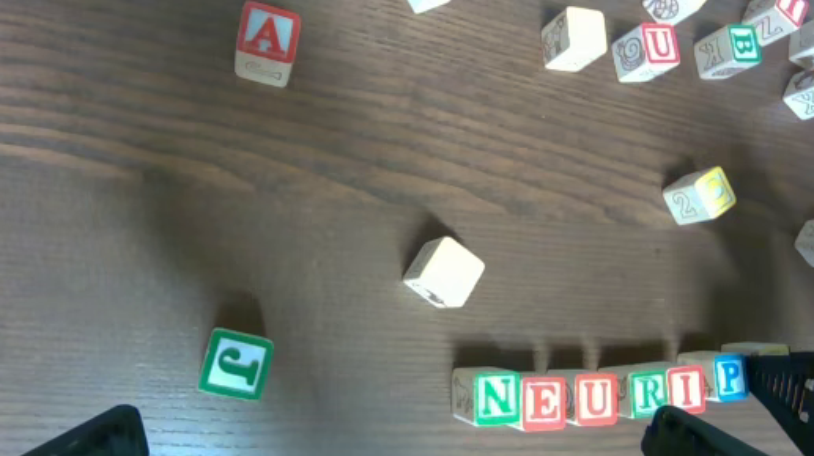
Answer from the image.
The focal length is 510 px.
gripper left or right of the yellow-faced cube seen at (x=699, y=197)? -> left
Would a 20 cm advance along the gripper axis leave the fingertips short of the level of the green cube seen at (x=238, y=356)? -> no
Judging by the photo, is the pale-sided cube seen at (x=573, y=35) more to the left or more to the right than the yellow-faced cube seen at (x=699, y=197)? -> left
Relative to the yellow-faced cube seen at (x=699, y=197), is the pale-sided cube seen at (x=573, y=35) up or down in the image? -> up
